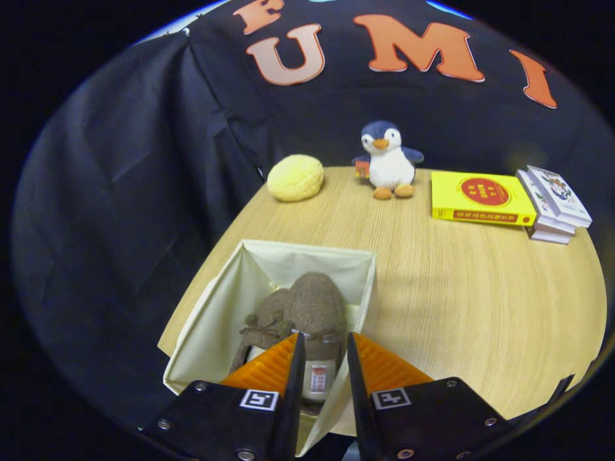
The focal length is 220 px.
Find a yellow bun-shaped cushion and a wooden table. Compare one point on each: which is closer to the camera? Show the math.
Yellow bun-shaped cushion: pixel (295, 177), depth ≈ 56.4 cm
Wooden table: pixel (464, 299), depth ≈ 32.7 cm
Comparison: 32.7 < 56.4
Closer to the camera: wooden table
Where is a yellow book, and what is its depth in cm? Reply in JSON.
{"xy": [481, 197], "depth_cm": 41.9}
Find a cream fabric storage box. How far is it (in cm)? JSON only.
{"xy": [210, 326], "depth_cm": 24.8}
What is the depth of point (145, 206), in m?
0.607
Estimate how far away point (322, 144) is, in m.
0.830
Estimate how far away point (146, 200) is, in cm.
60.8
